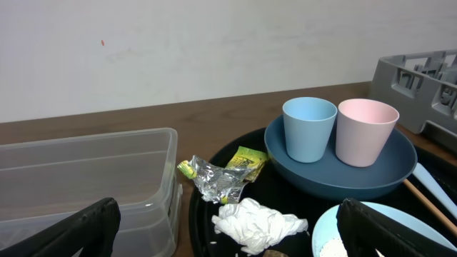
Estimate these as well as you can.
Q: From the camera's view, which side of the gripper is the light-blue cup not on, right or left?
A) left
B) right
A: A
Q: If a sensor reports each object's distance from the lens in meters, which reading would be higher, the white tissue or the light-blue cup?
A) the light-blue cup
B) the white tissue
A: A
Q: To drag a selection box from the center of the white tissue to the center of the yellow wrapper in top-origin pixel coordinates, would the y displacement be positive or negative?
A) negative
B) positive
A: A
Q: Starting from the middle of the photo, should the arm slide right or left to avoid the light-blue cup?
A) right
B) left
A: B
